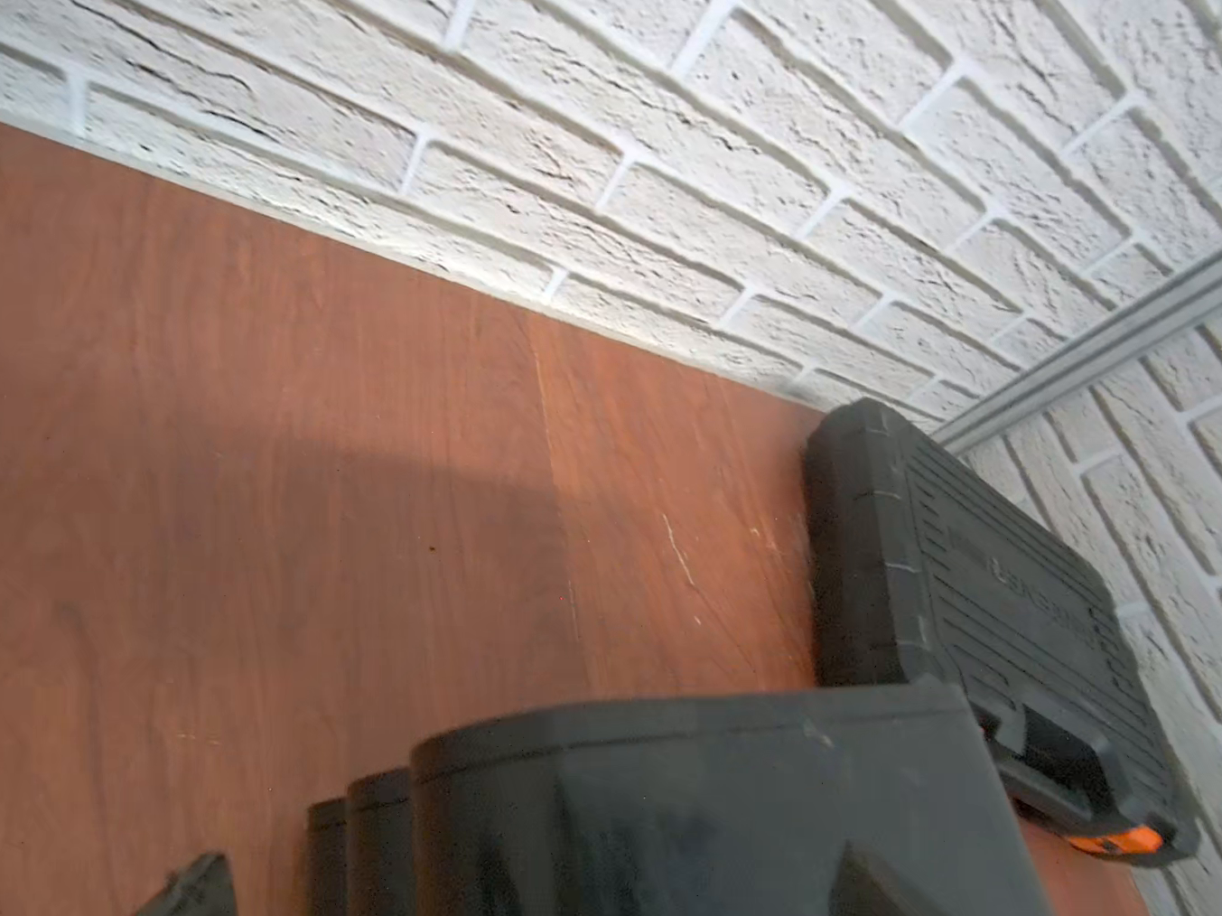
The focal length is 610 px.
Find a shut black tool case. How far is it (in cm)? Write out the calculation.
Pixel: (998, 621)
Edges: (806, 507), (1198, 806)
Apparent span = √((1198 - 806)² + (806 - 507)²) = 493 px
True span ≈ 39.8 cm
Depth = focal length × true span / apparent span = 610 × 39.8 / 493 = 49.2 cm
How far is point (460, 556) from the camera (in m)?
0.346
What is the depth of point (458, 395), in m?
0.399
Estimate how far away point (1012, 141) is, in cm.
44.3
